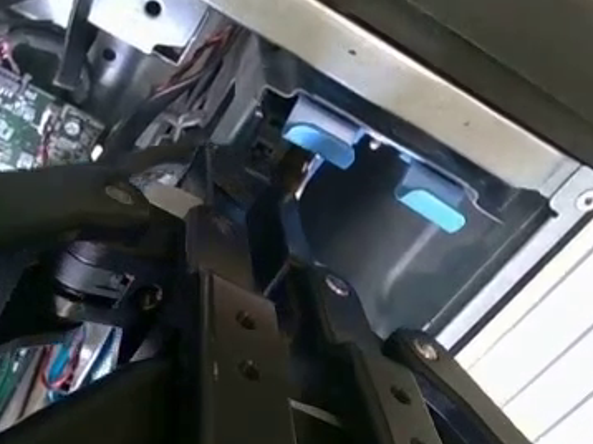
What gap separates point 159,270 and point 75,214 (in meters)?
0.018

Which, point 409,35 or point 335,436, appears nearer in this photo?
point 335,436

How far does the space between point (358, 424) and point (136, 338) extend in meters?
0.040

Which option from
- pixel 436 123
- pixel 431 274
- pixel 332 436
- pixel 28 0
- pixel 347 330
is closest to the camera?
pixel 332 436

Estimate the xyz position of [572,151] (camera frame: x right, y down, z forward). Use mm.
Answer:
(55, -14, 139)

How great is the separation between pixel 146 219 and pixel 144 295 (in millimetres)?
13

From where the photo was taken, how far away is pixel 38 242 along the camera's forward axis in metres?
0.088

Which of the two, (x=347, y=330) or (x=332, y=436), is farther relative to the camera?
(x=347, y=330)

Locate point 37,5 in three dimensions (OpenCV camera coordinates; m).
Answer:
(-0.105, -0.088, 0.255)

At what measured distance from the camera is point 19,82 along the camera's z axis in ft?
0.866

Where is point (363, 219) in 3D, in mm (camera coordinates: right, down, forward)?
(22, -1, 228)

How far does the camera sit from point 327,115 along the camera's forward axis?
14.6 cm

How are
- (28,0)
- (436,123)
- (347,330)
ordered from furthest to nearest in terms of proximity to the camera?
(28,0) → (436,123) → (347,330)

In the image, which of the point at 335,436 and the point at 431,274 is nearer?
the point at 335,436

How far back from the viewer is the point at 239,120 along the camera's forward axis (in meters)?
0.144

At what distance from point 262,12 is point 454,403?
0.246 ft

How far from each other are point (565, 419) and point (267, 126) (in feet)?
1.187

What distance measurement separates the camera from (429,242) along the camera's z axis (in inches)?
7.71

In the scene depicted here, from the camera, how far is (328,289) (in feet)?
0.403

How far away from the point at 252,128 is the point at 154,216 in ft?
0.138

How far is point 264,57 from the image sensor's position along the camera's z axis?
0.150m

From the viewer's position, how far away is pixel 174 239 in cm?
11.2

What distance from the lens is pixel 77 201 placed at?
0.098m
